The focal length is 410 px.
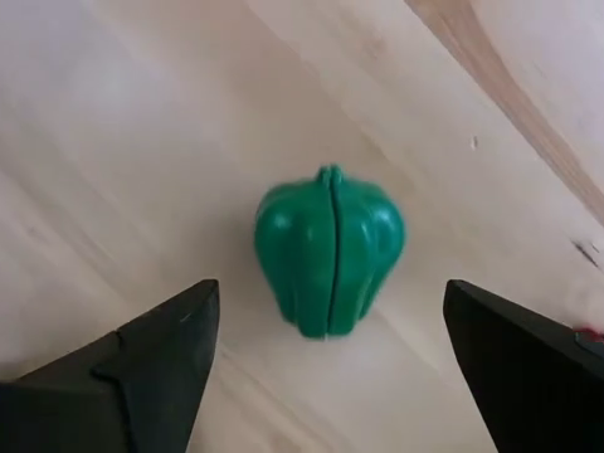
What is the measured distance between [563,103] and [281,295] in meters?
0.131

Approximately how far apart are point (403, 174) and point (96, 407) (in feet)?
0.439

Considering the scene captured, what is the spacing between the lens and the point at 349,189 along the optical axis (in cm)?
12.7

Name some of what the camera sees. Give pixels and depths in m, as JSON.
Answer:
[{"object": "dark green pepper", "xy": [327, 252], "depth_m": 0.121}]

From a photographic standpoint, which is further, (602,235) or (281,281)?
(602,235)

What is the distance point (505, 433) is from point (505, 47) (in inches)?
5.41

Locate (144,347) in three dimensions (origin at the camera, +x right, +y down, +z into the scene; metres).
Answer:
(-0.026, 0.020, 0.067)

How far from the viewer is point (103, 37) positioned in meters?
0.154

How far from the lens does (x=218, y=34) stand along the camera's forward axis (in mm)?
154

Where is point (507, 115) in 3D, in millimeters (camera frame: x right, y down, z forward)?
(80, -43, 157)

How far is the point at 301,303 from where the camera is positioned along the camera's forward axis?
13.0 cm

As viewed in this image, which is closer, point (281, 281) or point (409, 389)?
point (281, 281)

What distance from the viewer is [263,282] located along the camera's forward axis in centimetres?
16.4

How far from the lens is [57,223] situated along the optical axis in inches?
6.35

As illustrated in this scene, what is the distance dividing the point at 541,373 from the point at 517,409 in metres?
0.011

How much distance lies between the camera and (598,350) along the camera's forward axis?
6.8 centimetres

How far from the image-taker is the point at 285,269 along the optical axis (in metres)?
0.127
